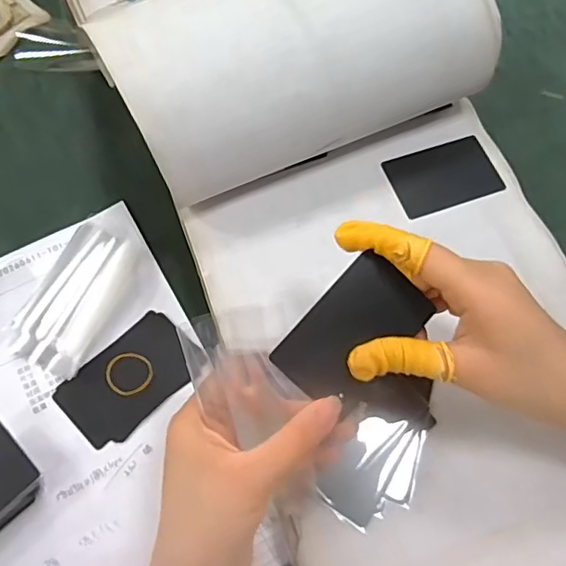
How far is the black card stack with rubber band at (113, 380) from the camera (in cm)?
38.9
